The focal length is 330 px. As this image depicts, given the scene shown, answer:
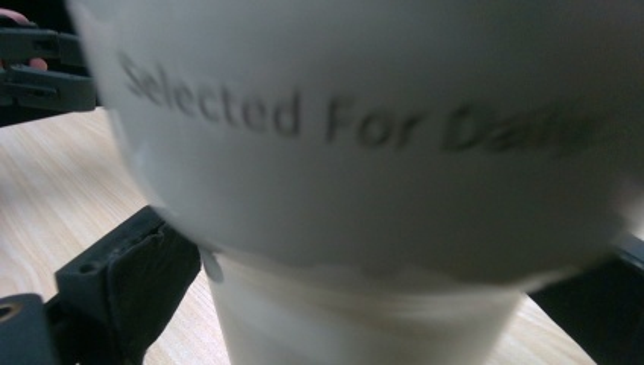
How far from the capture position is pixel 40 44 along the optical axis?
0.835 feet

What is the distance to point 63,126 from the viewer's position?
0.473 meters

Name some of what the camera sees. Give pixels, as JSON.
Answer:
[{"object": "tumbler", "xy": [365, 152]}]

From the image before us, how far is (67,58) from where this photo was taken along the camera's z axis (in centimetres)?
27.0

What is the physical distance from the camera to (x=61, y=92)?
0.208m
